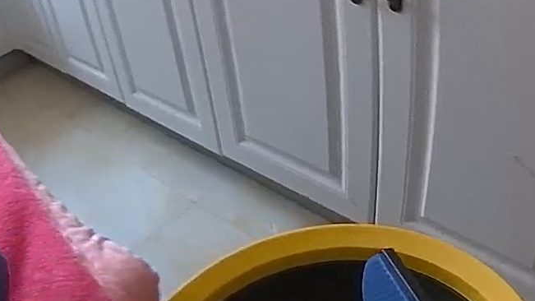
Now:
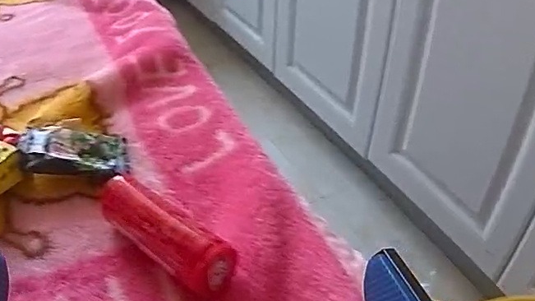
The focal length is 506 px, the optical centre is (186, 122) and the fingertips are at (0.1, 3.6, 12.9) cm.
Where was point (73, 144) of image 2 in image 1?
out of view
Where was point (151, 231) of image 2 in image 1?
out of view
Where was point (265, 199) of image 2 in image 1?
[7, 210]
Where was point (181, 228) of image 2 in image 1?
out of view
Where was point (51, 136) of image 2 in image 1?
out of view
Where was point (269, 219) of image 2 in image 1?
[9, 225]
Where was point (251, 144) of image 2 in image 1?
[7, 170]
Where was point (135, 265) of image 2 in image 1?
out of view
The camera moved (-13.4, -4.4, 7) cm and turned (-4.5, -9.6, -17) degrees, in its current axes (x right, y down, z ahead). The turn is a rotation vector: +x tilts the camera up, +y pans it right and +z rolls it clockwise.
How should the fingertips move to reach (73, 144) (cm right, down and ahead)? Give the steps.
Same point in image 1: out of view, so can't triangulate
Depth by eye ≈ 36.3 cm
Right of the camera ≈ -8.3 cm
Down from the camera ≈ 1.6 cm
Offset = (right, down, depth) - fingertips = (-8.3, 1.6, 36.3) - (0.1, 3.6, 12.9) = (-8.4, -2.0, 23.4) cm
Between the fingers? no
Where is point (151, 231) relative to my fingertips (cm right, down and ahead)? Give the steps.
Same point in image 1: out of view, so can't triangulate
Depth by eye ≈ 27.5 cm
Right of the camera = (x - centre x) * depth / focal length = (151 - 186) * 27.5 / 506 = -1.9 cm
Down from the camera = (y - centre y) * depth / focal length = (231 - 122) * 27.5 / 506 = 5.9 cm
Offset = (right, down, depth) - fingertips = (-1.9, 5.9, 27.5) - (0.1, 3.6, 12.9) = (-2.0, 2.3, 14.6) cm
Between the fingers? no
